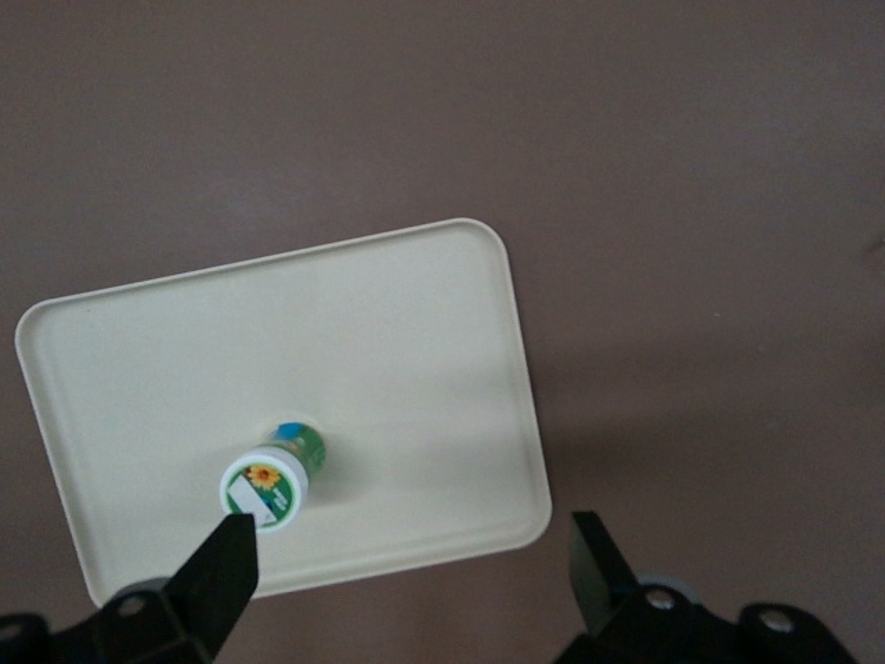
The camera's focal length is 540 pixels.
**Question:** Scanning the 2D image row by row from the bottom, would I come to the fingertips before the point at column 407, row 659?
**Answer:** No.

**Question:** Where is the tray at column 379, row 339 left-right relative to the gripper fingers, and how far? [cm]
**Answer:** Left: 4.6 centimeters.

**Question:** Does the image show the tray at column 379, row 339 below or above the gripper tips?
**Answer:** Above.

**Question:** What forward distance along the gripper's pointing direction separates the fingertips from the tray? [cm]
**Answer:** Around 27.0 centimeters.

